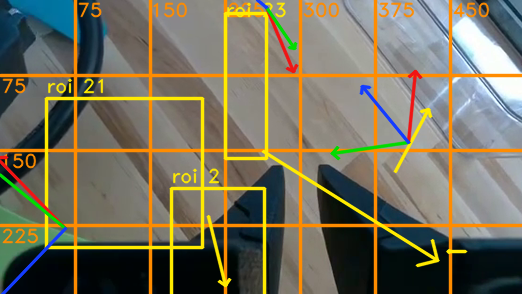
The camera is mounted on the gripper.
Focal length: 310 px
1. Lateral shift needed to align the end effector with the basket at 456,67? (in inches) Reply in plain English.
The sideways correction needed to align the end effector with the basket at 456,67 is 7.6 in right.
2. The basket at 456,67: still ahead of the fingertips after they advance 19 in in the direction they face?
No
